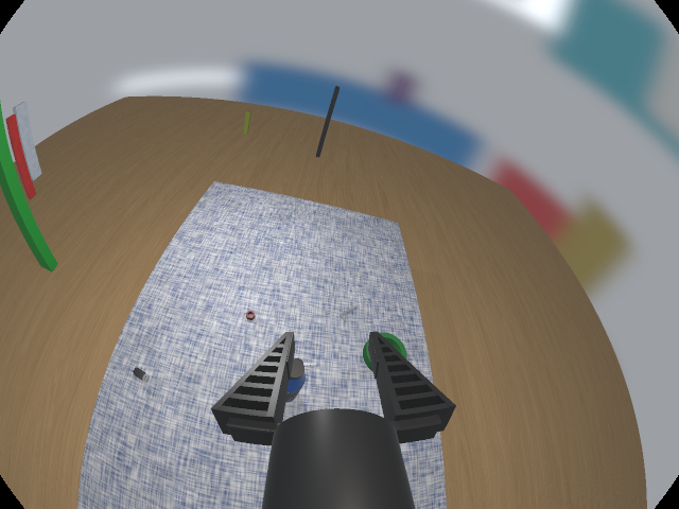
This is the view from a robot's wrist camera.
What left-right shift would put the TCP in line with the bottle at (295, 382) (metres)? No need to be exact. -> 0.06 metres to the left
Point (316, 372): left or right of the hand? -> left
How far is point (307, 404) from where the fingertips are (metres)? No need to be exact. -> 0.36 metres
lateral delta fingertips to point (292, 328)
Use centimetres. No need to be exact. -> 9 centimetres to the left
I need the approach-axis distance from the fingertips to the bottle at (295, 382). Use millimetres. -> 132 millimetres
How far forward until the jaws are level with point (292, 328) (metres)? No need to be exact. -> 0.34 metres
